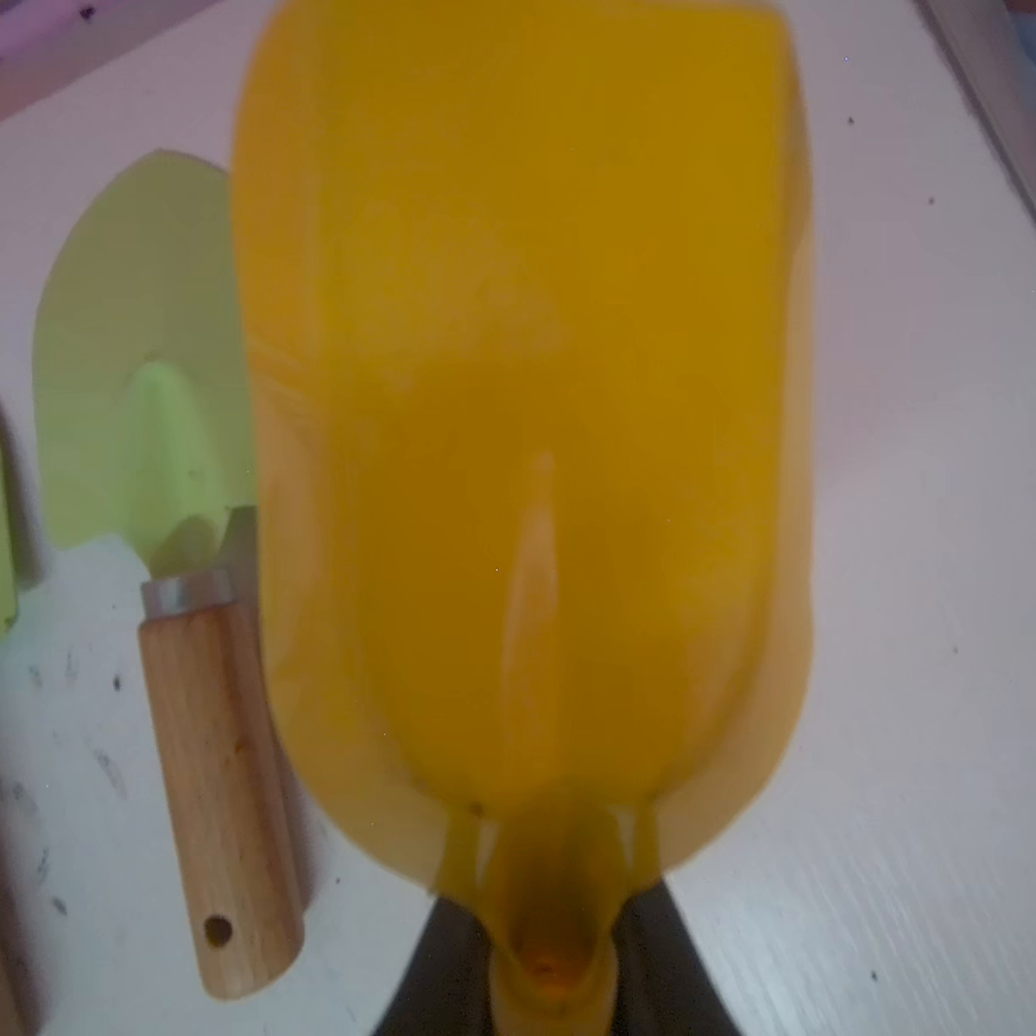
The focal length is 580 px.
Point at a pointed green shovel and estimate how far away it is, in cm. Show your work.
Pixel: (142, 394)
Opposite edges: (119, 176), (196, 956)
Apparent span = √((196 − 119)² + (956 − 176)²) = 784 px
Physical span ≈ 17.8 cm
Distance = focal length × physical span ÷ apparent span = 580 × 17.8 ÷ 784 = 13.2 cm
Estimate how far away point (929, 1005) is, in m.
0.142
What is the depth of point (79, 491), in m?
0.140
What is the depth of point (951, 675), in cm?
14.6
